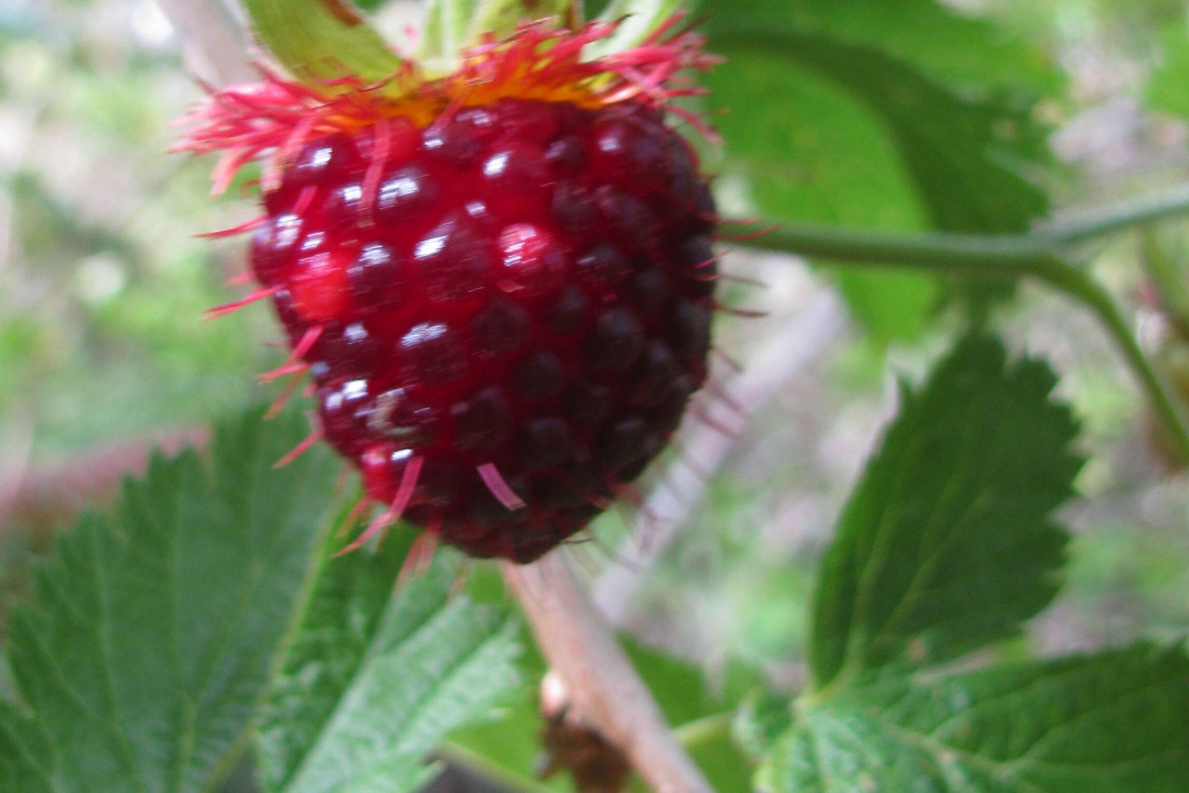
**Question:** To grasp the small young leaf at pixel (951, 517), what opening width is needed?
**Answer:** About 1.3cm.

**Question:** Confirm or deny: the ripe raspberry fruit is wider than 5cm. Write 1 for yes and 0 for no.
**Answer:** 0

